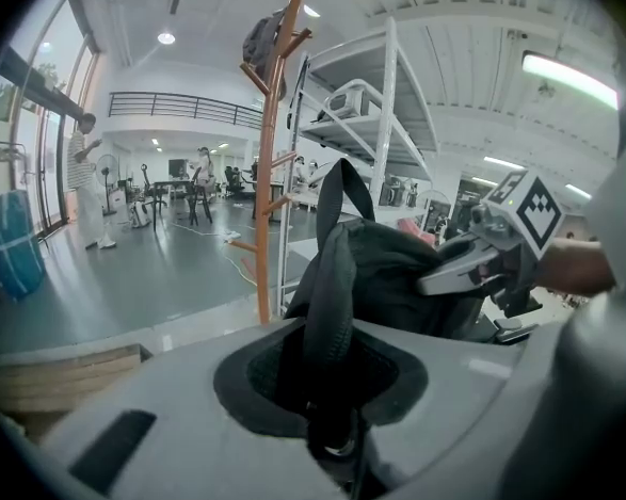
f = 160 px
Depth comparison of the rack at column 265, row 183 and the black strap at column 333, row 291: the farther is the rack.
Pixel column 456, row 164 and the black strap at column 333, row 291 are 604 centimeters apart.
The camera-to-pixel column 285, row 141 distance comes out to 471 centimeters.
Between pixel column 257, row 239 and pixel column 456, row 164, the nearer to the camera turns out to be pixel column 257, row 239.
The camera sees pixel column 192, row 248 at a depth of 162 centimeters.
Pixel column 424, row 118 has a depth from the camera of 94 centimeters.
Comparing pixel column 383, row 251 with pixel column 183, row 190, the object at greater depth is pixel column 183, row 190.
